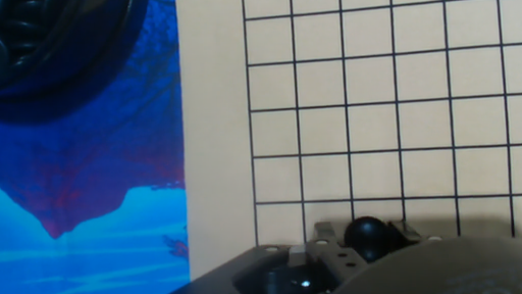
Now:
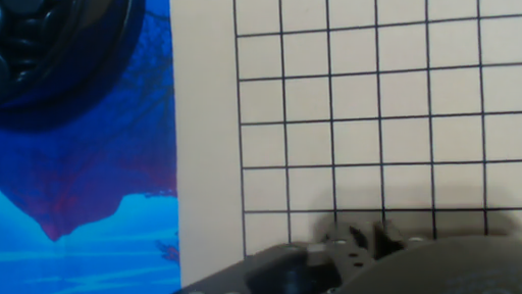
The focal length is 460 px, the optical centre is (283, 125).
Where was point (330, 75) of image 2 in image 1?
[344, 57]
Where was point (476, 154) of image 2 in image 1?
[499, 137]
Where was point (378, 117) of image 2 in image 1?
[395, 101]
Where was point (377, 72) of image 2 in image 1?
[393, 54]
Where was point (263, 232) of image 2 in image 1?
[276, 224]
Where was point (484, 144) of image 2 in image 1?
[508, 126]
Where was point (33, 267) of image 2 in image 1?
[33, 267]
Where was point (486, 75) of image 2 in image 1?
[508, 54]
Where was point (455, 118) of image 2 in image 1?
[476, 100]
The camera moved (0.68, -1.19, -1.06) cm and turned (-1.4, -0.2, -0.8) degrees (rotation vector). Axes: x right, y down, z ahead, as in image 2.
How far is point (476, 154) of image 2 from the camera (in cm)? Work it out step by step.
In image 1: (499, 137)
Lens distortion: small
With the camera's turn undone = (499, 137) rotated by (1.4, 0.2, 0.8) degrees = (501, 129)
Shift in x = 501 - 476 = 25 px
Pixels from centre = 501 - 283 = 218 px
Depth = (focal length * move right - pixels from centre * move ahead) / shift = (460 * 0.68 - 218 * (-1.06)) / 25 = (312.8 - (-231.08)) / 25 = 543.88 / 25 = 21.8 cm
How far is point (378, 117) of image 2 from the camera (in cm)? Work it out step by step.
In image 1: (395, 101)
Lens distortion: small
With the camera's turn undone = (395, 101) rotated by (1.4, 0.2, 0.8) degrees = (397, 91)
Shift in y = 91 - 117 = -26 px
Pixels from centre = 91 - 125 = -34 px
Depth = (focal length * move down - pixels from centre * move ahead) / shift = (460 * (-1.19) - (-34) * (-1.06)) / (-26) = (-547.4 - 36.04) / (-26) = -583.44 / (-26) = 22.4 cm
